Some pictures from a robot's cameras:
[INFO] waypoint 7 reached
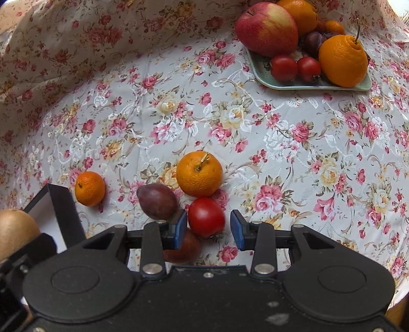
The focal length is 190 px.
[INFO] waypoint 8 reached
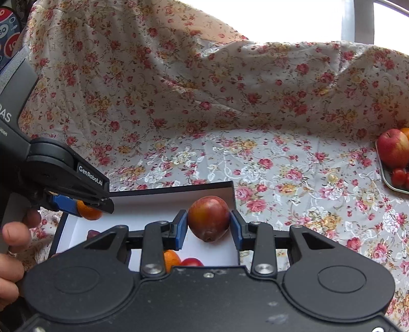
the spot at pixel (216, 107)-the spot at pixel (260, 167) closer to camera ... The spot at pixel (260, 167)
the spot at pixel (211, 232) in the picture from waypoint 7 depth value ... 16.1 cm
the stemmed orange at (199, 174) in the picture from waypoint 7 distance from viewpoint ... 16.2 cm
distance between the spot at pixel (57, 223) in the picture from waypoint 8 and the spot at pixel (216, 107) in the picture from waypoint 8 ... 44.3 cm
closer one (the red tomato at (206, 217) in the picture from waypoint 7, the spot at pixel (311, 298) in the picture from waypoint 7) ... The spot at pixel (311, 298) in the picture from waypoint 7
